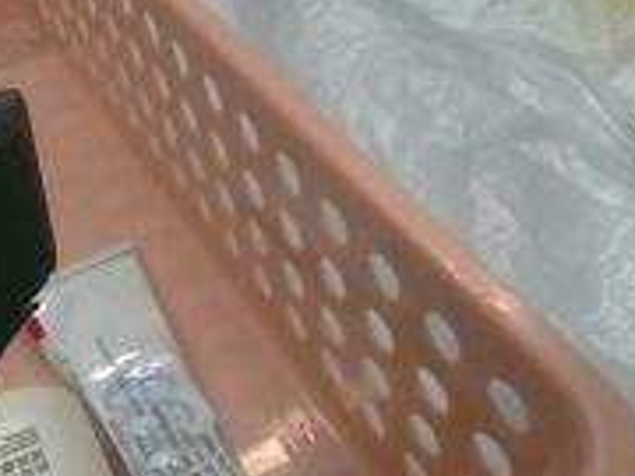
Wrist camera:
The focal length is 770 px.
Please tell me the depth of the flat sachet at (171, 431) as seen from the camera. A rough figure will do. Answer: 17 cm
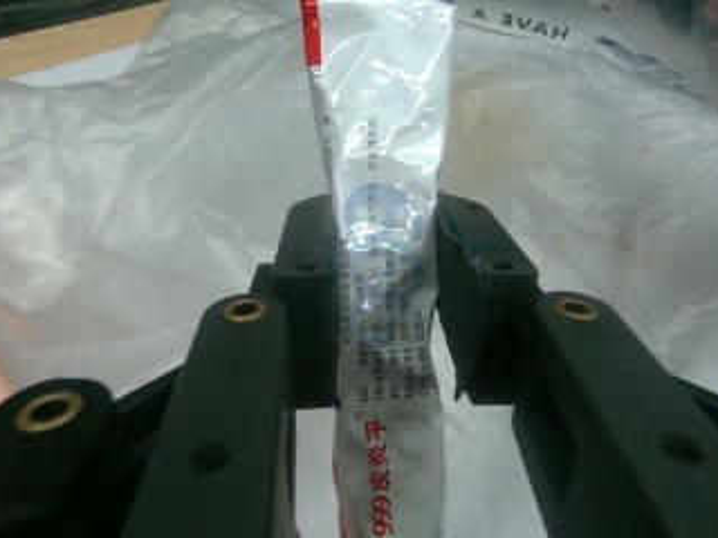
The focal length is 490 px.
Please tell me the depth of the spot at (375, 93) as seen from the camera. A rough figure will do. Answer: 9 cm
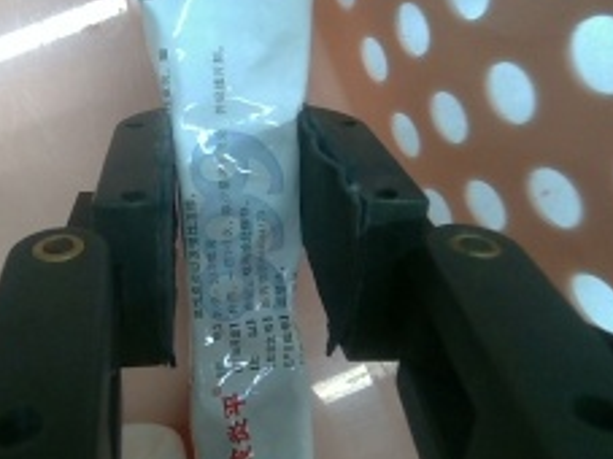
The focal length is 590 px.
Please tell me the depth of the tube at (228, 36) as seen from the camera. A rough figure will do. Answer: 10 cm
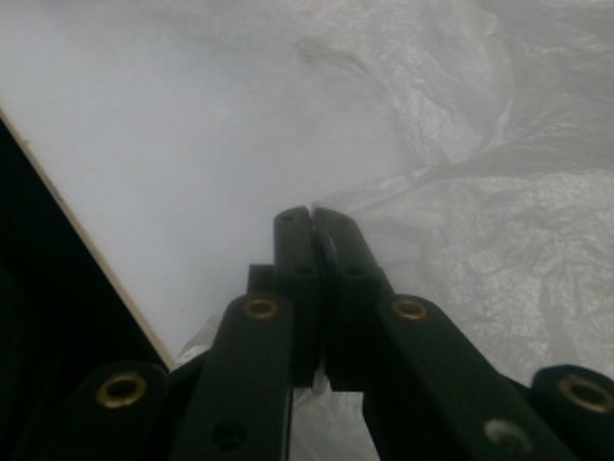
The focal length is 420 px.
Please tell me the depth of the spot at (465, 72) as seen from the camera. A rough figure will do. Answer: 17 cm
